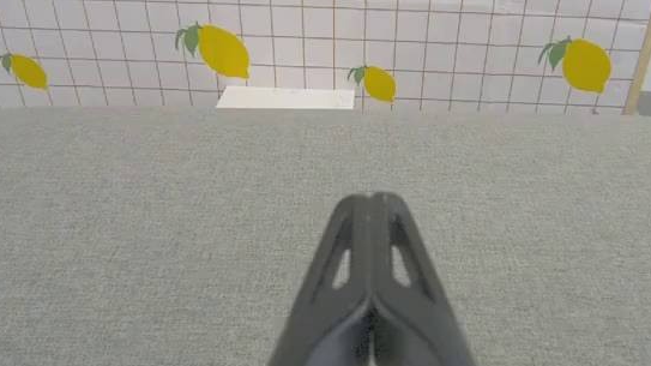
- From this vantage point, how far off is pixel (547, 307)? No need to be exact.
- Its depth is about 0.27m.
- Depth difference? pixel (312, 217) vs. pixel (619, 282). No need to be exact.
- About 0.05m.
- Which sits in front relative to the camera, pixel (162, 340) or pixel (281, 64)?
- Should be pixel (162, 340).
- In this picture, how far from the camera is pixel (589, 287)? No need to be exact.
- Roughly 0.28m.
- Camera distance of pixel (532, 316)? No need to be exact.
- Close to 0.27m.
